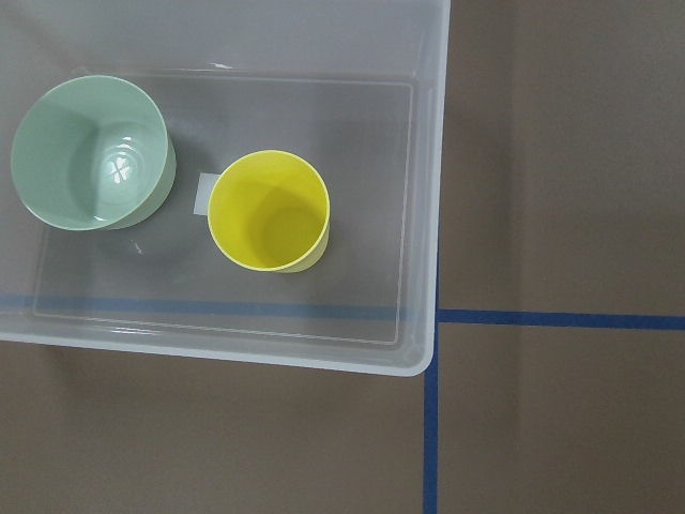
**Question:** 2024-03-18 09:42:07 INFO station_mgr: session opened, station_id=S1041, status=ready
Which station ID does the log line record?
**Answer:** S1041

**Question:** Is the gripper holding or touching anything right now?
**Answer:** No gripper is visible in the photo, and nothing appears to be held.

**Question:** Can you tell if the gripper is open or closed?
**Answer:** Can't tell, it's out of view.

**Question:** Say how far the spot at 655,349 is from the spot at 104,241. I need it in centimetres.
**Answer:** Roughly 42.7 cm.

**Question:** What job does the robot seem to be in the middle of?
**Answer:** It may be putting items into or taking them out of a clear plastic bin, but the photo doesn't show which.

